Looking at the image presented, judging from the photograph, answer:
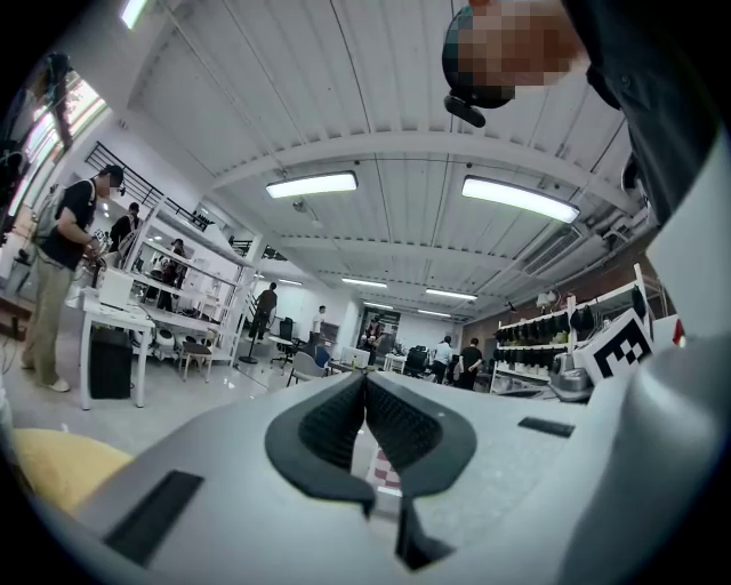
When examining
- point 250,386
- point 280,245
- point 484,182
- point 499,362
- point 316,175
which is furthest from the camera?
point 280,245

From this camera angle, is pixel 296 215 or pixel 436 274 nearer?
pixel 296 215

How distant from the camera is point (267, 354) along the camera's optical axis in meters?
4.129

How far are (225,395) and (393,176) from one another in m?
3.334

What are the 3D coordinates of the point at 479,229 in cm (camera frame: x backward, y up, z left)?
(-217.3, 87.3, -171.3)

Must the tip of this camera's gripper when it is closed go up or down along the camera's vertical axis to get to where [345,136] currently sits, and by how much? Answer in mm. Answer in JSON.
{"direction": "up", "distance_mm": 1544}

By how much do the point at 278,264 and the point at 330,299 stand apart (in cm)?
193.6

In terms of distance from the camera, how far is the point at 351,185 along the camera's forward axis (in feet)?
5.144

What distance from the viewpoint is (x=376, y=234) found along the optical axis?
9.888 feet

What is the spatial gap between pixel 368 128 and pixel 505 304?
5.108m

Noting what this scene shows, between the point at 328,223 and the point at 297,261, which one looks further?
the point at 297,261

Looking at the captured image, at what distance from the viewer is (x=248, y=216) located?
2.901 meters

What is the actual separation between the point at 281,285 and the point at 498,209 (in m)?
5.424

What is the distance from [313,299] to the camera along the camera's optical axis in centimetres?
477.8

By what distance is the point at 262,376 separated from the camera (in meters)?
2.663

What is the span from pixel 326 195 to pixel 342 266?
245.5cm

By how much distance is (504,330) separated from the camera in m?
2.851

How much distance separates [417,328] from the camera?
494.2cm

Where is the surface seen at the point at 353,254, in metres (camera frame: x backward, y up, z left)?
(-3.873, 0.782, 0.201)

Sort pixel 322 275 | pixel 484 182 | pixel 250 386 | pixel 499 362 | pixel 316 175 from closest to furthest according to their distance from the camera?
1. pixel 484 182
2. pixel 316 175
3. pixel 250 386
4. pixel 499 362
5. pixel 322 275

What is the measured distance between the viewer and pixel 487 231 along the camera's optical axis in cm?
215.5

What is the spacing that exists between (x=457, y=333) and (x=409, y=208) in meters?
4.091

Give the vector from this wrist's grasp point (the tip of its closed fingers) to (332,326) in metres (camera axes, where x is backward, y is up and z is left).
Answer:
(-4.344, -0.947, 0.784)

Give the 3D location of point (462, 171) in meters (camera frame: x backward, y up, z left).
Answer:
(-1.460, 1.227, -1.048)

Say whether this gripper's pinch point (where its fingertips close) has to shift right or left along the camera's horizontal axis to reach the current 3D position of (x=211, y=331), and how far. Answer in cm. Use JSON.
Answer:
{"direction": "left", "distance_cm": 221.1}

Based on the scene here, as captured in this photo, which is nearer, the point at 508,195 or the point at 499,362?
the point at 508,195

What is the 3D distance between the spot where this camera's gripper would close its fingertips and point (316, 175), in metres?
1.948
